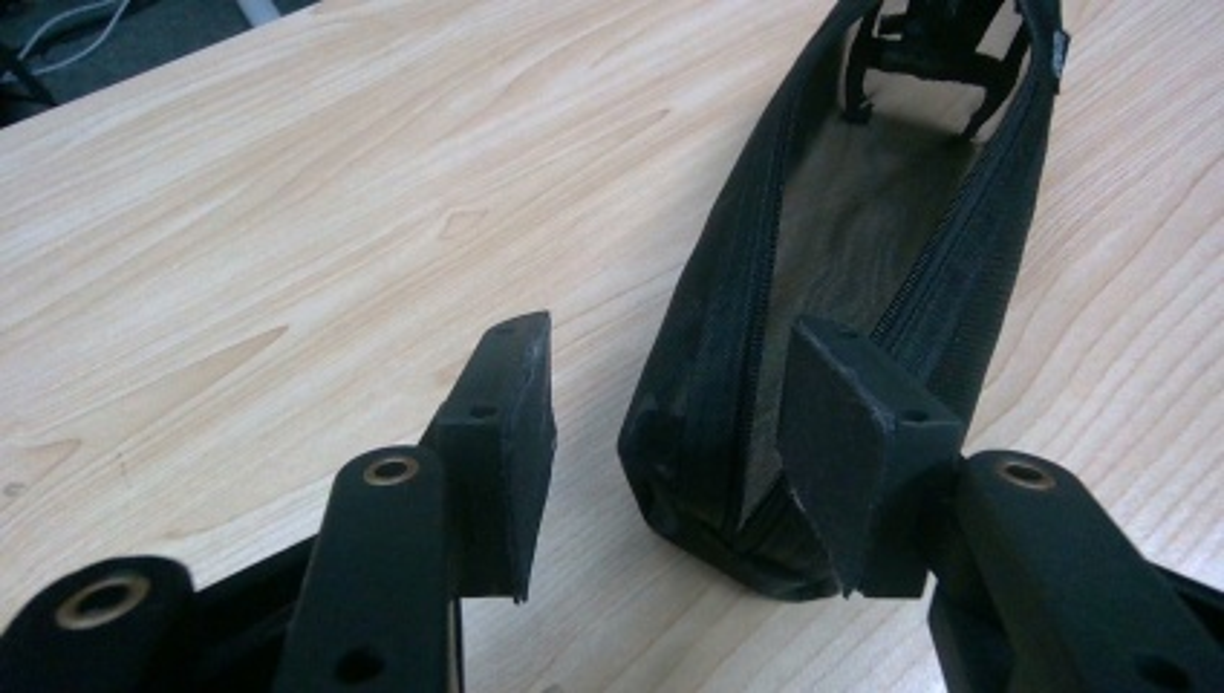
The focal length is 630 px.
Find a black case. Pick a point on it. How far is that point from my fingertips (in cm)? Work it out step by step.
Where the fingertips would meet: pixel (665, 388), depth ≈ 11.4 cm
Black case: pixel (829, 246), depth ≈ 22.5 cm
Ahead = object depth − fingertip depth = 22.5 − 11.4 = 11.1 cm
Right of the fingertips ≈ 6.9 cm
Down from the fingertips ≈ -4.4 cm
Straight-line distance = √(ahead² + right² + down²) = √(11.1² + 6.9² + (-4.4)²) = 13.8 cm
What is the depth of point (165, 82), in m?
0.305
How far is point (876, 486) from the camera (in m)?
0.076
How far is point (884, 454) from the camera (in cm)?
7.5
